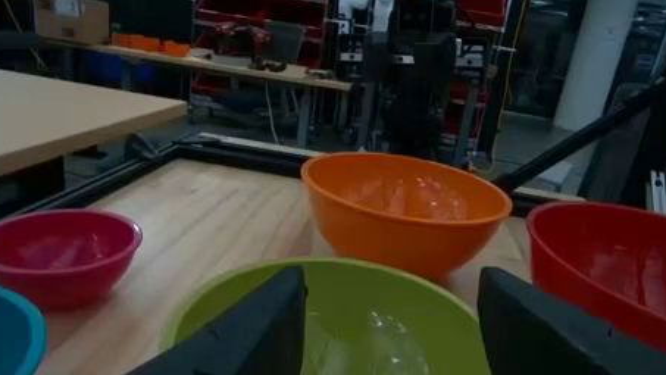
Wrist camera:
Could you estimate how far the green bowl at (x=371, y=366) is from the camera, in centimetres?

approximately 33.2 centimetres

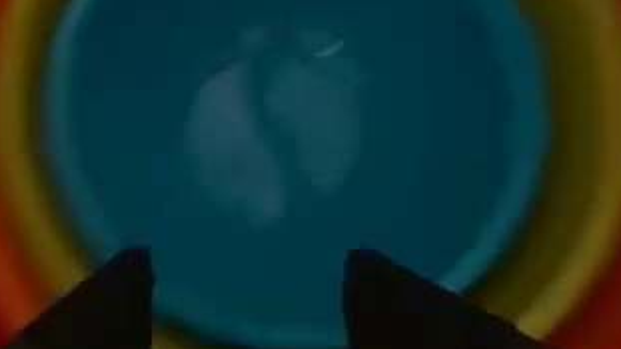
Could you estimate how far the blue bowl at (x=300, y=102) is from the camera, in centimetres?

approximately 20.9 centimetres

